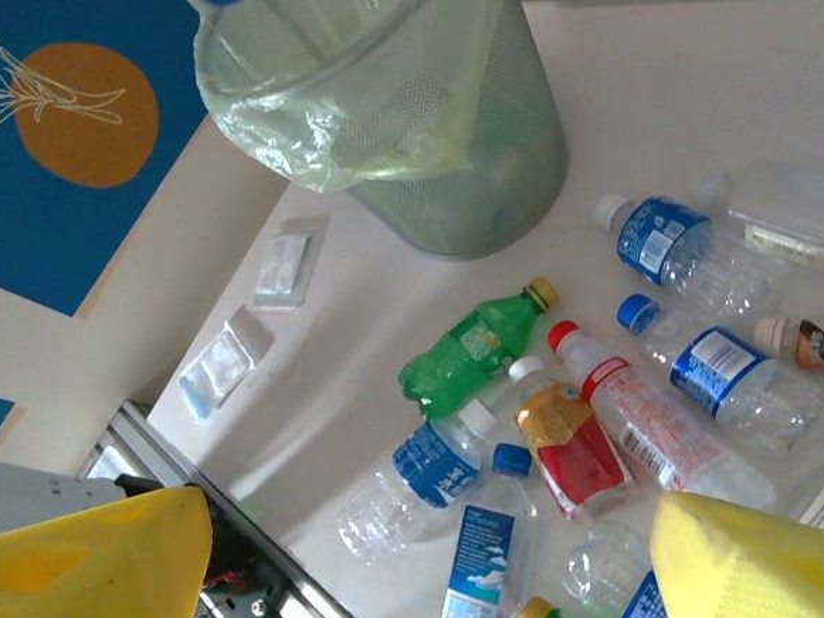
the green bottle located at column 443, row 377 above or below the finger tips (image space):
above
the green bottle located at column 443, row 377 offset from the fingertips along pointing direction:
344 mm
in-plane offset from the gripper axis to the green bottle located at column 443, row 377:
13 mm to the right, then 194 mm down
